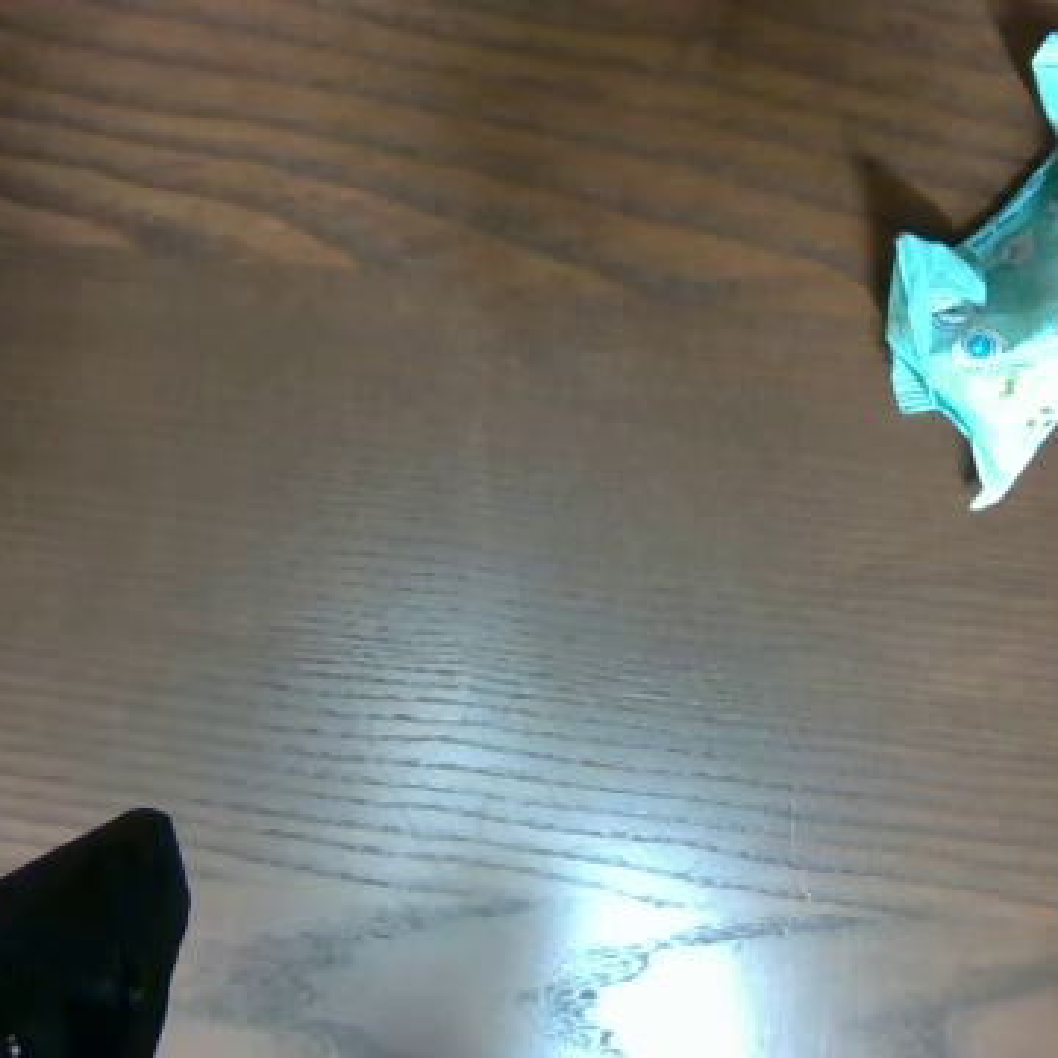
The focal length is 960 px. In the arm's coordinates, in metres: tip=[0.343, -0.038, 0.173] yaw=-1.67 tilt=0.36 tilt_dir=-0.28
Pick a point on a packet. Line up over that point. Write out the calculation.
Packet: at (1024, 307)
Going straight down, the gripper lands at: (583, 582)
Gap right in the image ≈ 0.108 m
Gap up in the image ≈ 0.076 m
Image right, in the arm's axes = (cos(yaw), sin(yaw)) = (cos(-1.67), sin(-1.67)) = (-0.099, -0.995)
Image up, in the arm's axes = (-sin(yaw), cos(yaw)) = (0.995, -0.099)
Move = gap right × image right + gap up × image up = 0.108 × (-0.099, -0.995) + 0.076 × (0.995, -0.099) = (0.065, -0.115) m
New position = tip + move = (0.343, -0.038) + (0.065, -0.115) = (0.408, -0.153) m
Length of the move = √(0.065² + (-0.115)²) = 0.132 m
Lined up before the move (within 0.02 m)? 0.132 ≥ 0.02, so no
